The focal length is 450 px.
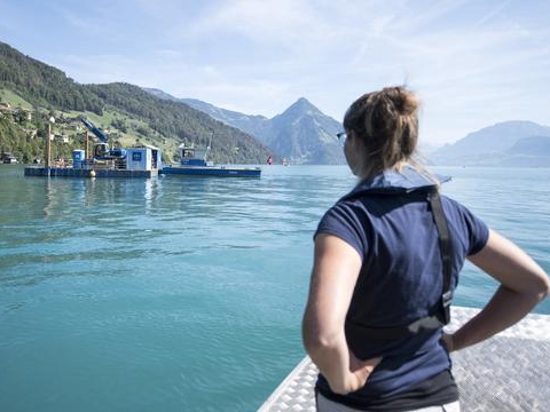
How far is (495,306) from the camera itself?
7.32 ft

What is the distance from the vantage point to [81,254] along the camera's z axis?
13.5 metres

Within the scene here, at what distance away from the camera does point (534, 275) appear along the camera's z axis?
205 cm

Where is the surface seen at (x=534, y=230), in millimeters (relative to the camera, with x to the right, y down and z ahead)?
(12242, 1165, 22123)

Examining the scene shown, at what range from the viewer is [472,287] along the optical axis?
11584 millimetres

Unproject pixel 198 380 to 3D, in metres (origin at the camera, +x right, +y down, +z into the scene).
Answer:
(-1.06, 2.42, 6.17)

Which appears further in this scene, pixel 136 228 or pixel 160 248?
pixel 136 228

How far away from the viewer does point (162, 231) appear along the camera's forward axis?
1878cm

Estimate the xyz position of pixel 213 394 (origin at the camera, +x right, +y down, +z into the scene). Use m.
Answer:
(-0.81, 2.48, 5.86)

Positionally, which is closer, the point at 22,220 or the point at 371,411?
the point at 371,411

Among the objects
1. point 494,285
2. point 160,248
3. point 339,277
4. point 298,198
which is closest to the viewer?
point 339,277

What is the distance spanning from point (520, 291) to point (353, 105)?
1141mm

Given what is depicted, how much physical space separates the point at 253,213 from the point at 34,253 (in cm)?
1517

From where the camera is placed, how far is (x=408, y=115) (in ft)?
6.03

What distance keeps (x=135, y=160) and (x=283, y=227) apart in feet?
156

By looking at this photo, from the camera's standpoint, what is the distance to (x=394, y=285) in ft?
5.71

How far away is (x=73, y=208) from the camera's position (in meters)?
25.7

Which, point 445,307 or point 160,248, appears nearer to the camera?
point 445,307

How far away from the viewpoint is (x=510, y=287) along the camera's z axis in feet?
7.03

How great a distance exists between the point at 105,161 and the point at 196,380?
6268 cm

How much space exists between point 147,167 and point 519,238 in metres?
52.6

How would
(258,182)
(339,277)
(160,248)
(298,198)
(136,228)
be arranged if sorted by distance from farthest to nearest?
(258,182), (298,198), (136,228), (160,248), (339,277)

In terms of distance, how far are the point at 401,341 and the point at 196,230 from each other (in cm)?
1807
